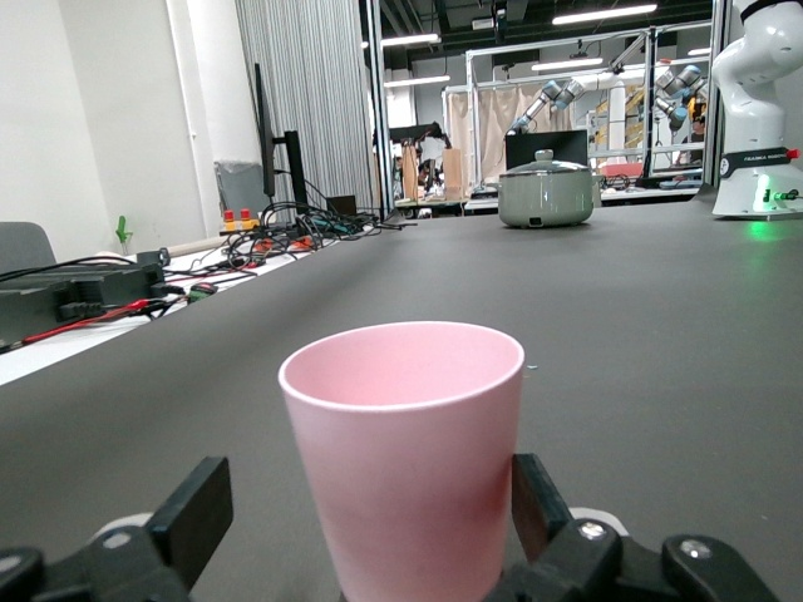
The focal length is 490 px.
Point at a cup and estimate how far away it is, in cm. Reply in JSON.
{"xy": [403, 410], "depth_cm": 11.8}
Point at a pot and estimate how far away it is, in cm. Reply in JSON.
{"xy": [542, 193], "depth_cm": 121.1}
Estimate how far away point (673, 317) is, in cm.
43.7
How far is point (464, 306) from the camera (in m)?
0.54
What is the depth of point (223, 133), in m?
2.73
